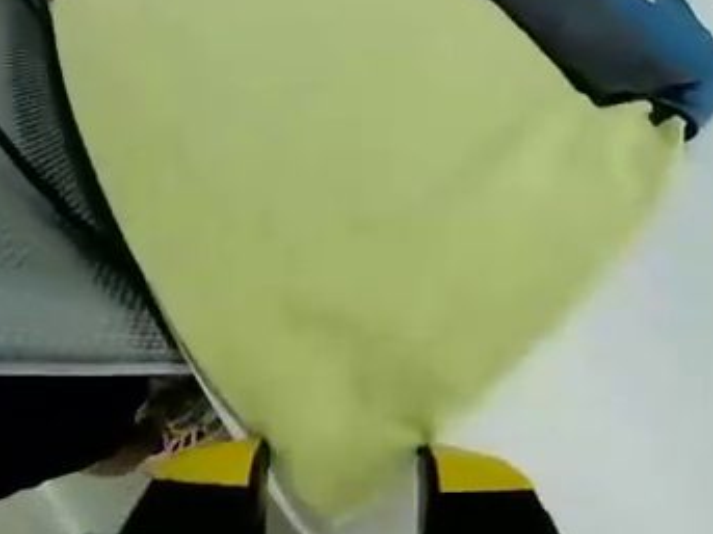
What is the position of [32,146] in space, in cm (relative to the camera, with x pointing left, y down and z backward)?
(13.8, -5.0, -14.5)

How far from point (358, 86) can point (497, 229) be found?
80mm

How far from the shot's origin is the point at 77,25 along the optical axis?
0.184 meters

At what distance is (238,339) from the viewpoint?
0.130 metres

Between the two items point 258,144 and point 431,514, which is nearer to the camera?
point 431,514

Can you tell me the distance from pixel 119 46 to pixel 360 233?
0.158m

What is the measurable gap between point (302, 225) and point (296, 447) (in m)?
0.071

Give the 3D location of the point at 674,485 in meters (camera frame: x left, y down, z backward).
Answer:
(-0.117, 0.082, -0.115)

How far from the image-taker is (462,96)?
0.170 metres

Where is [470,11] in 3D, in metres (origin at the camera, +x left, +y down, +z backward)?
(-0.061, -0.131, -0.194)

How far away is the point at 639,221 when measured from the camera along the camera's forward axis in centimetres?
15.3

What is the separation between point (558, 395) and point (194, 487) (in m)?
0.109

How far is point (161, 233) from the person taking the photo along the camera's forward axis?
0.141 metres

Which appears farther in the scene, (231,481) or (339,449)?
(339,449)

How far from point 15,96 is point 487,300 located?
8.70 inches

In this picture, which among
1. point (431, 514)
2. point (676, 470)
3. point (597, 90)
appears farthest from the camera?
point (597, 90)

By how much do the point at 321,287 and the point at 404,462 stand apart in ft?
0.194

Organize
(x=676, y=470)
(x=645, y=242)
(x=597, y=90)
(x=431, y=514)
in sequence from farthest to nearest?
(x=597, y=90), (x=645, y=242), (x=676, y=470), (x=431, y=514)

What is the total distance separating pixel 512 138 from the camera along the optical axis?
6.40 inches

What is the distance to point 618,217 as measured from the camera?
152 millimetres

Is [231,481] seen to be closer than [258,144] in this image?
Yes

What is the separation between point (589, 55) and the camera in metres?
0.181

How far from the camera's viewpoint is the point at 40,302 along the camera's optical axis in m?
0.102
